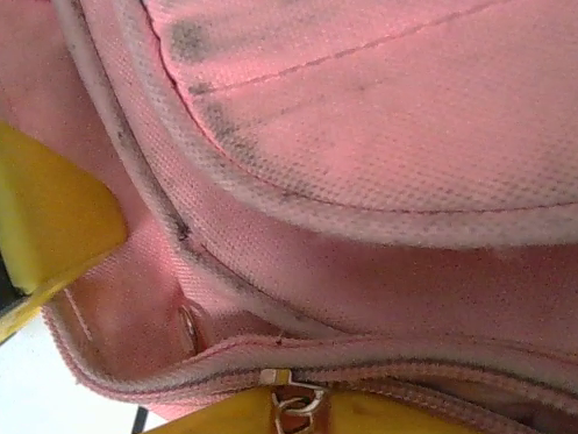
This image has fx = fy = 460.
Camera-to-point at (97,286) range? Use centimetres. 10.3cm
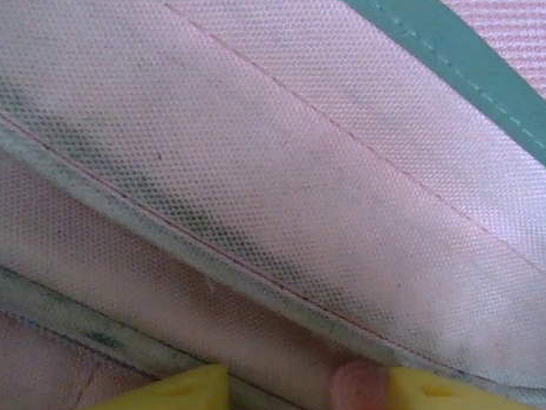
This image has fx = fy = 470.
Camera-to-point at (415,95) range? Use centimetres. 8.8cm
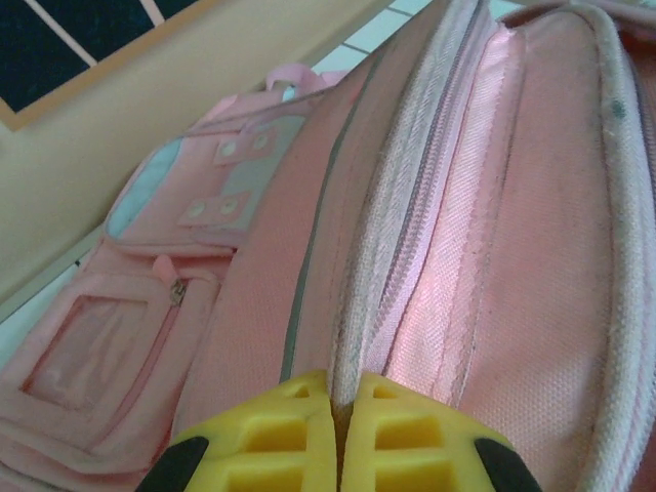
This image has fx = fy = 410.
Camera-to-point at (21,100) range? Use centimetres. 30.8cm
